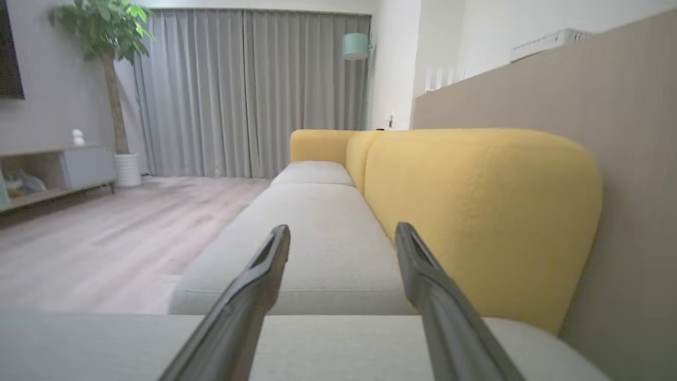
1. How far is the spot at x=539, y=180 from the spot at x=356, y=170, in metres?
Around 1.396 m.
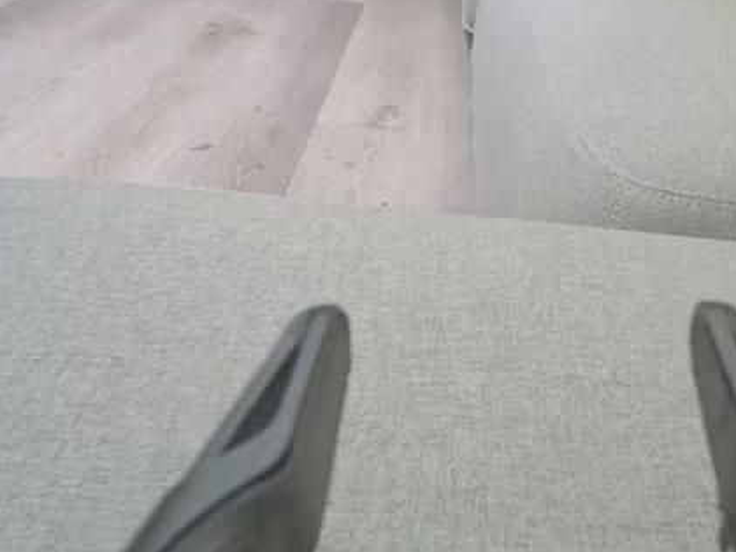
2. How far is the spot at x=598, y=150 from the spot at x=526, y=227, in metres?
Around 0.232 m.
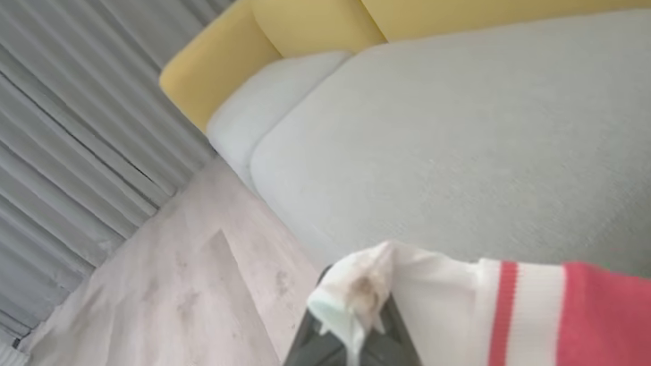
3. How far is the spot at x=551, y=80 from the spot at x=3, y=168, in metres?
Around 3.370 m.
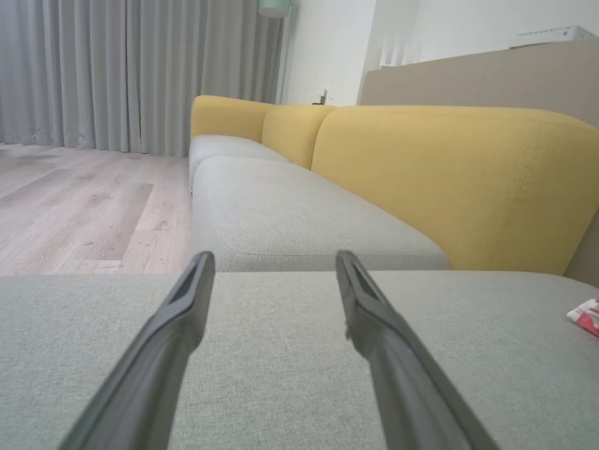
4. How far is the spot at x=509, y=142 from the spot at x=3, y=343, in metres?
Around 0.894 m.
